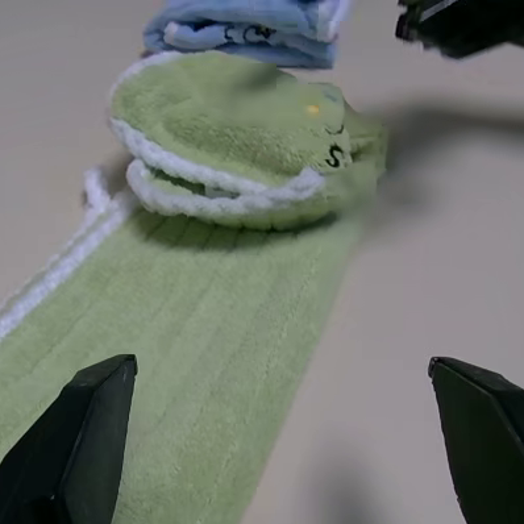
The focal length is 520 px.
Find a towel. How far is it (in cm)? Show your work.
Location: (277, 32)
Edge pixels: (144, 34), (336, 34)
Span in the image = 336 - 144 = 192 px
Physical span ≈ 16.2 cm
Distance = focal length · physical span / span in the image = 520 · 16.2 / 192 = 43.9 cm
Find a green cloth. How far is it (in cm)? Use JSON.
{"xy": [217, 308], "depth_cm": 22.0}
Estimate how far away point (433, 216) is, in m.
0.29
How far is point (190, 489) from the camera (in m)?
0.17
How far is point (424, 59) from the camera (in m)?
0.47
